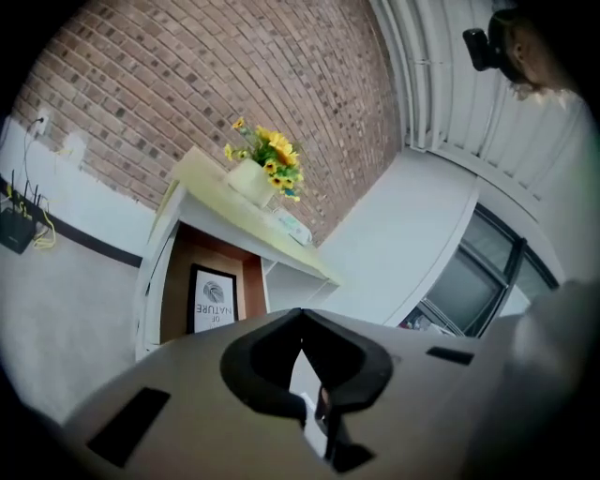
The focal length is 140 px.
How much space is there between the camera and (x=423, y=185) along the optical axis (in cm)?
125.9

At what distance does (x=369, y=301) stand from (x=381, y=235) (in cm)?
65.7

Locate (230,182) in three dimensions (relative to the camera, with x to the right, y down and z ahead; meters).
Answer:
(-0.157, -0.130, 0.293)

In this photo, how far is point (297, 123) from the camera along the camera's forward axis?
2.314 feet

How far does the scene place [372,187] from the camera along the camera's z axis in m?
1.57

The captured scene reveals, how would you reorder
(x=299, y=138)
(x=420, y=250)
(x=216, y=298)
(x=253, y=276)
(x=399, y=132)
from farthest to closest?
(x=399, y=132)
(x=420, y=250)
(x=299, y=138)
(x=253, y=276)
(x=216, y=298)

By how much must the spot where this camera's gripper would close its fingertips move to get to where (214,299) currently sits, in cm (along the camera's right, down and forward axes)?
(-24.0, 11.3, 22.9)

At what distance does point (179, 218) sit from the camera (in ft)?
0.72

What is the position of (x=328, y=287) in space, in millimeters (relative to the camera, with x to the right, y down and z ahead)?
(230, 373, 1052)

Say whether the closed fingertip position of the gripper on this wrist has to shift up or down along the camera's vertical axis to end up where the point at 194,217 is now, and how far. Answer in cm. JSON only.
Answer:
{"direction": "up", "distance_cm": 9.6}

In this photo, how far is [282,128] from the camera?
2.250ft

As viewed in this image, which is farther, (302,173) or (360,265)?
(360,265)

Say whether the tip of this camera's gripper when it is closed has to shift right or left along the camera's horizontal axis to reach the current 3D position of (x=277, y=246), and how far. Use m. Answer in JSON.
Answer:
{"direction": "left", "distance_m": 0.055}

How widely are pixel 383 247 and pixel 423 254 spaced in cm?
38.6

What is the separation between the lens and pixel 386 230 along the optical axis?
1.32 m

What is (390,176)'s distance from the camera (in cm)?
150.0

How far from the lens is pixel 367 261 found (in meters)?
1.30

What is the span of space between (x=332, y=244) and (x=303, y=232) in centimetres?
111.2

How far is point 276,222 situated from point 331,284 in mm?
805

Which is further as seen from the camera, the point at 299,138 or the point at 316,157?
the point at 316,157

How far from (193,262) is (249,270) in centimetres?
18.7

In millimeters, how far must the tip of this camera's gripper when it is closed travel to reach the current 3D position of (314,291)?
808

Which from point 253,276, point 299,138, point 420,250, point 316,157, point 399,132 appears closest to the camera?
point 253,276

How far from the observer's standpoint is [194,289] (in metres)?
0.30

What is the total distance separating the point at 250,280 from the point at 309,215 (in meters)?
0.90

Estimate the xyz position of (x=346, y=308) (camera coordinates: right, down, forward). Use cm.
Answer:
(45.3, 66.6, 123.6)

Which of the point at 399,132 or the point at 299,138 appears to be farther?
the point at 399,132
